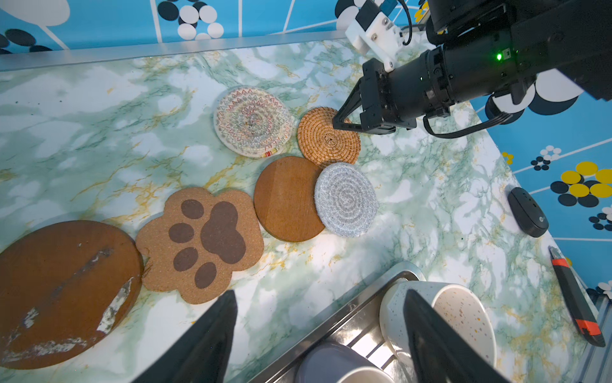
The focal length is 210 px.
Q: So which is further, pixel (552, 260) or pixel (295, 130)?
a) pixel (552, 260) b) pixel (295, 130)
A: a
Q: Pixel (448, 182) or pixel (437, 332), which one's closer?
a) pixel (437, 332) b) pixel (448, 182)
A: a
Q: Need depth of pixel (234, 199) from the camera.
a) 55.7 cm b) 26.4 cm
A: b
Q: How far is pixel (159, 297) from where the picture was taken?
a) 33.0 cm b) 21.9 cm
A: b
